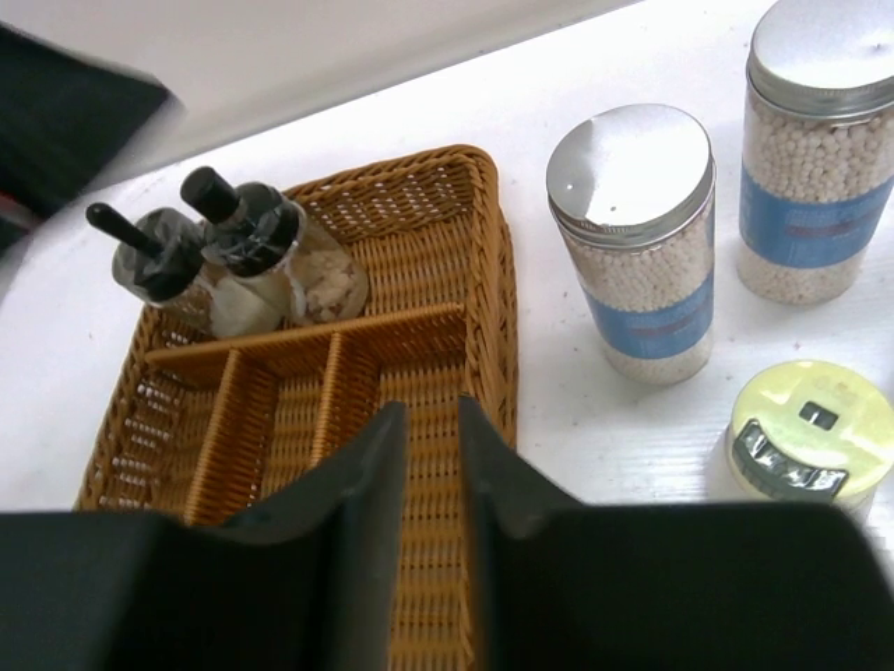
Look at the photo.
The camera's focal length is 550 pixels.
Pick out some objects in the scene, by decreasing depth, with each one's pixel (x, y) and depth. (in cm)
- brown wicker basket: [193, 429]; 42.2 cm
- glass bottle with black stopper: [264, 239]; 32.6 cm
- clear jar with silver lid: [817, 174]; 20.9 cm
- clear jar with silver lid: [630, 189]; 19.1 cm
- jar with yellow lid: [808, 431]; 17.3 cm

